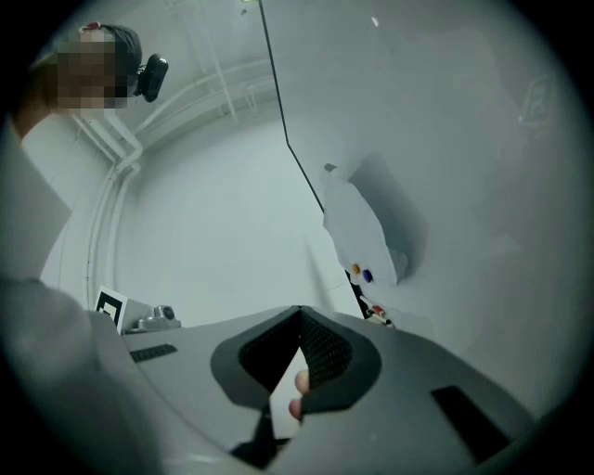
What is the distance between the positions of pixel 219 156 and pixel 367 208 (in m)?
1.566

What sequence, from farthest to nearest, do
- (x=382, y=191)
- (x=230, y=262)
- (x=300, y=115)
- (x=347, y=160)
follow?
(x=230, y=262), (x=300, y=115), (x=347, y=160), (x=382, y=191)

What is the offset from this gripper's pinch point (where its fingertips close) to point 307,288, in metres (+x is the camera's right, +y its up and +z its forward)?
(0.062, -0.237, 0.665)

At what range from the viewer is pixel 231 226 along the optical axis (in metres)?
0.919

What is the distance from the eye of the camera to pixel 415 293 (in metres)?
0.147

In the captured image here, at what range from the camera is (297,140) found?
0.398 meters

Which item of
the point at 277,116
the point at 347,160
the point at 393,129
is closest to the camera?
the point at 393,129

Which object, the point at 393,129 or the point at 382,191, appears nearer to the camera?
the point at 393,129

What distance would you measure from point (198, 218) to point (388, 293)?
122.4 cm

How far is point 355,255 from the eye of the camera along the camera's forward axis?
1.030 ft

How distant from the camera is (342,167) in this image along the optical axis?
8.94 inches

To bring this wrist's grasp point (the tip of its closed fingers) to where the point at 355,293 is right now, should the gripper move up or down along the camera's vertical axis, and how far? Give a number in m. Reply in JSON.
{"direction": "down", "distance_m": 0.110}

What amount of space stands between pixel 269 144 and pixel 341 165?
1286 mm

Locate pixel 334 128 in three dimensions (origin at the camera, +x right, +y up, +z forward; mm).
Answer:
(58, 175, 188)

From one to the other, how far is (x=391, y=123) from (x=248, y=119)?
2055 millimetres

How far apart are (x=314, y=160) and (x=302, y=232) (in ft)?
1.861

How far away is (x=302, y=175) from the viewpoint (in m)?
1.035

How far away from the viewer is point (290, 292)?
0.769 m

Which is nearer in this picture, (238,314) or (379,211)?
(379,211)

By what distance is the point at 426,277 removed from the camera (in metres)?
0.123

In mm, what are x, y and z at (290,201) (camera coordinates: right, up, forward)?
(-49, 253, 962)

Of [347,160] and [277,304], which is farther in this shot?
[277,304]

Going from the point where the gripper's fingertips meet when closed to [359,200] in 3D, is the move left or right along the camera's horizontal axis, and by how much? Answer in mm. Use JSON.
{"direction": "right", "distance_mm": 79}

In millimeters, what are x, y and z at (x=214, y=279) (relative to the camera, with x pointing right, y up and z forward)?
(-531, -267, 805)

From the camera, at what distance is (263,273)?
81.1 centimetres

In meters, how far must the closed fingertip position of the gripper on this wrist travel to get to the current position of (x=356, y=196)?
0.136

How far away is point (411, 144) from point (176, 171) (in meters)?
1.927
